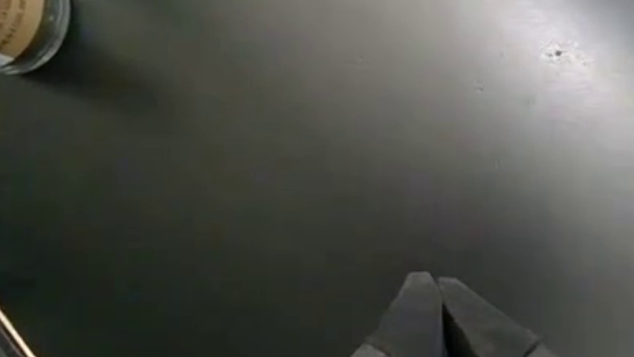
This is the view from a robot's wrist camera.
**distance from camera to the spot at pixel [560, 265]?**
~18.5 centimeters.

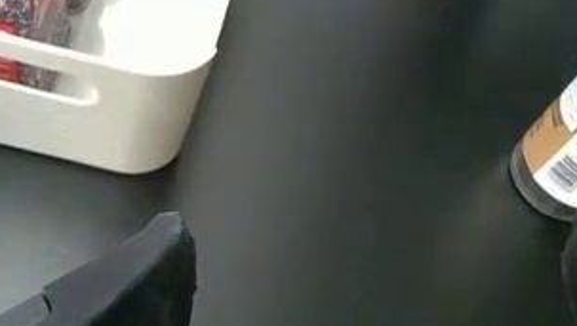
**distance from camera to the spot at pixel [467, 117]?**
~37.5 centimeters.

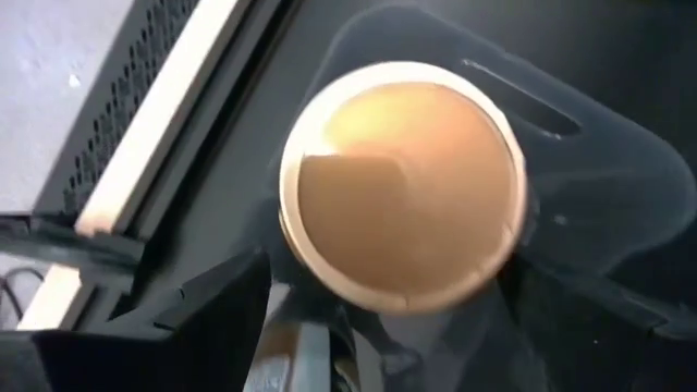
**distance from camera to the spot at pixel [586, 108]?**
~20.8 centimeters.

